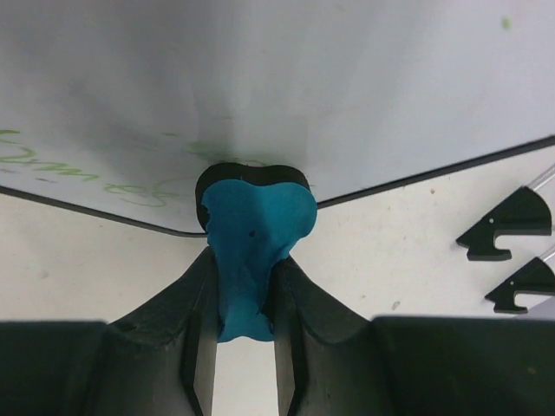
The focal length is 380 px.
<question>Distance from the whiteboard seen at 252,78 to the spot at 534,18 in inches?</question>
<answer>About 2.2 inches.</answer>
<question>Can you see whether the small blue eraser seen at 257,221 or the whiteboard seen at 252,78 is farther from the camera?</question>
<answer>The small blue eraser, by depth.</answer>
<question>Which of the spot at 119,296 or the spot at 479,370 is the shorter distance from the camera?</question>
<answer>The spot at 479,370 is nearer.</answer>
